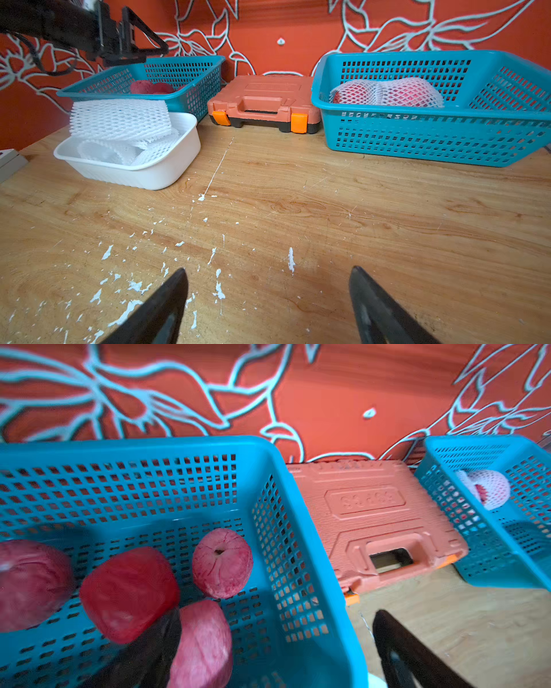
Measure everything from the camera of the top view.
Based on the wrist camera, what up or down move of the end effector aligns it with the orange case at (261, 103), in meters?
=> Up 0.010 metres.
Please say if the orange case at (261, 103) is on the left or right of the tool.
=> Left.
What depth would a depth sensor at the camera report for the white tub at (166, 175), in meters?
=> 0.333 metres.
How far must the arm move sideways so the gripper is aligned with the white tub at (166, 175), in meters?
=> Left 0.180 metres.
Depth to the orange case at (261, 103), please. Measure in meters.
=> 0.452 metres.
